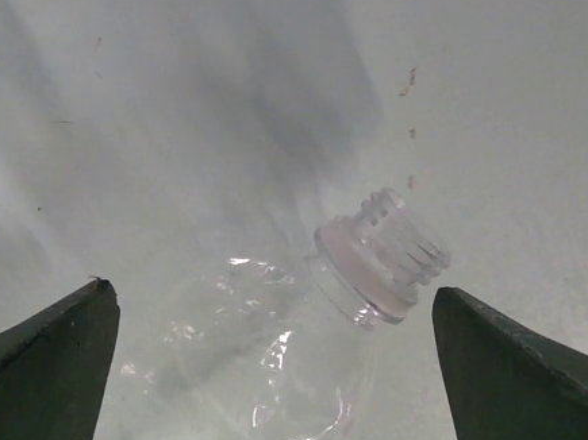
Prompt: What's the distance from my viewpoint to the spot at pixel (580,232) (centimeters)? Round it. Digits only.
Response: 19

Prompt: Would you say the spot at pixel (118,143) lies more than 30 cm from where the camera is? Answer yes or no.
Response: No.

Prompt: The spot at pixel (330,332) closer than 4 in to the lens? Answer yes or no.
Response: No.

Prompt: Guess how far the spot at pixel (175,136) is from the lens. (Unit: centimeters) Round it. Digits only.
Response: 17

